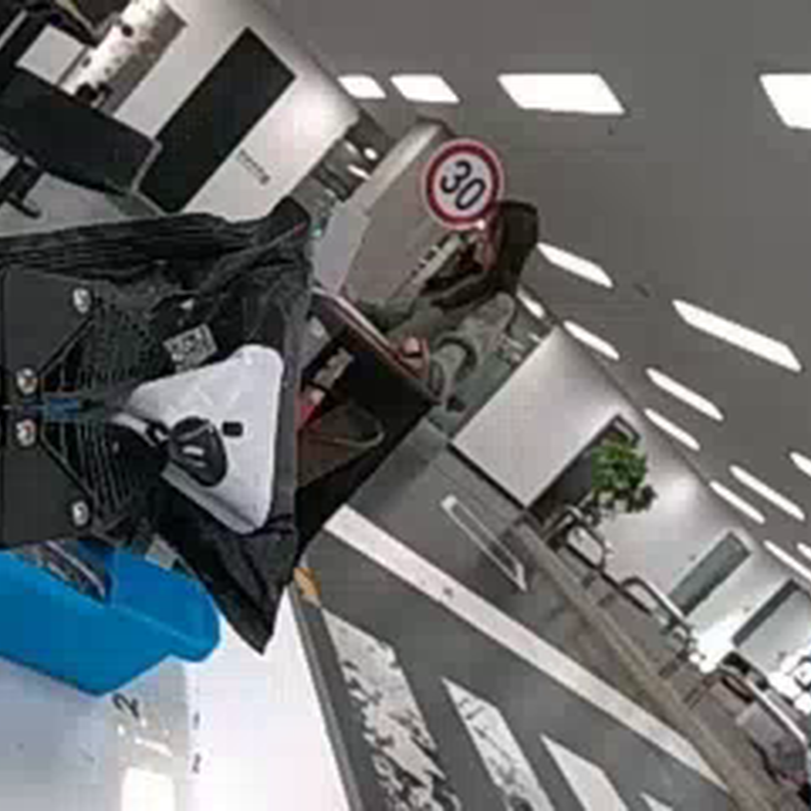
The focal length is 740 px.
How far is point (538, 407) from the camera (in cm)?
668.5
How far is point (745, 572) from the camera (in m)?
6.461
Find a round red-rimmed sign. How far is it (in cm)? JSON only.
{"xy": [464, 167], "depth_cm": 372.9}
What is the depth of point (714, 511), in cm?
661.1
